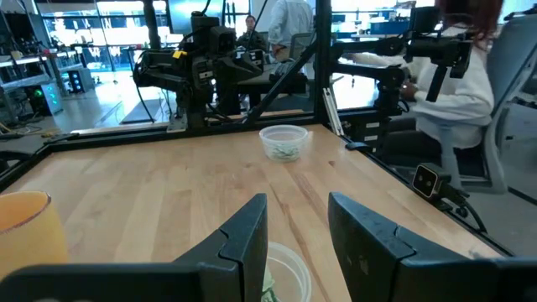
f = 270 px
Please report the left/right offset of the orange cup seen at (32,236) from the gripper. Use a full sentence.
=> The left/right gap between the gripper fingers and the orange cup seen at (32,236) measures 0.239 m to the left.
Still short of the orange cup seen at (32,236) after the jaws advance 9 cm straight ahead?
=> yes
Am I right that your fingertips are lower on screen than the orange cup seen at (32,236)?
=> No.
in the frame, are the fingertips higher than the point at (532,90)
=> No.
